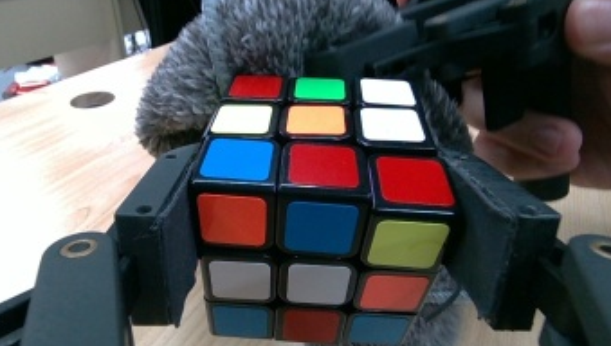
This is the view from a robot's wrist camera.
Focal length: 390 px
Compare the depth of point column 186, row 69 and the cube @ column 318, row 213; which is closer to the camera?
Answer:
cube @ column 318, row 213
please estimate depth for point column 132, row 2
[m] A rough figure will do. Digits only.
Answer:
1.69
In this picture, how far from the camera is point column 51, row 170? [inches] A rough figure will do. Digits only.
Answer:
12
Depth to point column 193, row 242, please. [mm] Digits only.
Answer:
86
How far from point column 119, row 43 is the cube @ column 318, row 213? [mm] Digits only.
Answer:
1926
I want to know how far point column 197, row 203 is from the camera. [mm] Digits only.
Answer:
81
